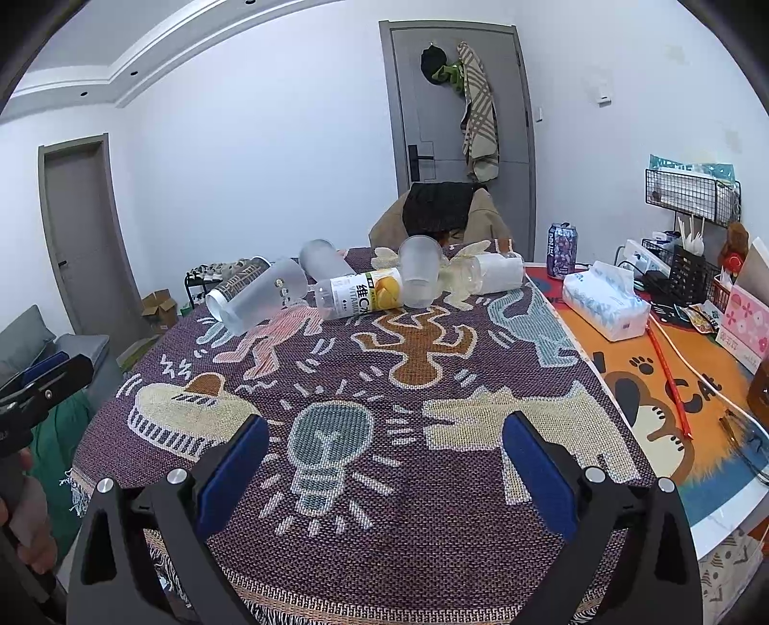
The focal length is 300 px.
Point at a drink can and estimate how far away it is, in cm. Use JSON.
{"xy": [561, 250], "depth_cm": 49.6}
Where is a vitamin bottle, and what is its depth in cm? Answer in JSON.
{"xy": [361, 293], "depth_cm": 42.4}
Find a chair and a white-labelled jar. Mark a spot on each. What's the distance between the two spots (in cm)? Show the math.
Chair: pixel (442, 212), depth ≈ 102.1 cm
White-labelled jar: pixel (495, 274), depth ≈ 45.7 cm
Gap in the image plane ≈ 34.5 cm
Depth gap = 102.1 - 45.7 = 56.4 cm
Total distance = √(gap in the image plane² + depth gap²) = √(34.5² + 56.4²) = 66.1 cm
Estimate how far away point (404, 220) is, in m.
1.125
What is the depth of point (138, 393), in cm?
30.4
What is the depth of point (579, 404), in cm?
23.7
